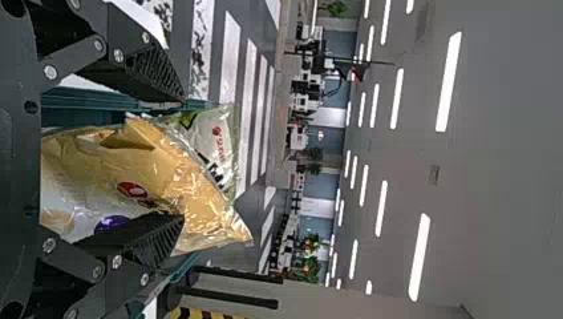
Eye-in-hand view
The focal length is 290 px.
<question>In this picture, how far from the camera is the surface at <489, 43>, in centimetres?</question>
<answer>around 294.7 centimetres</answer>
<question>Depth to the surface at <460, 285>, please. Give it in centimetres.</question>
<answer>around 295.9 centimetres</answer>
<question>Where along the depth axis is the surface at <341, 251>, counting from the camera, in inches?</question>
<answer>around 441.6 inches</answer>
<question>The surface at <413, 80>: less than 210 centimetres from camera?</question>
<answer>no</answer>
